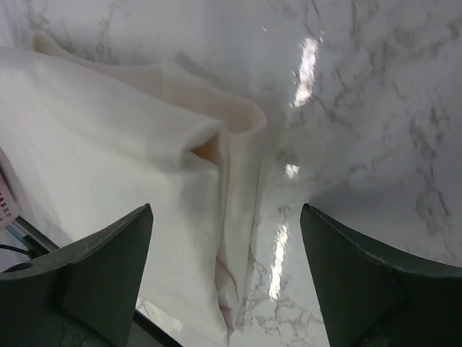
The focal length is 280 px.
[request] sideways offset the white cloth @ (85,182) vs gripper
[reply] left by 0.111 m
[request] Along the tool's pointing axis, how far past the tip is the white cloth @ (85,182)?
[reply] 0.058 m
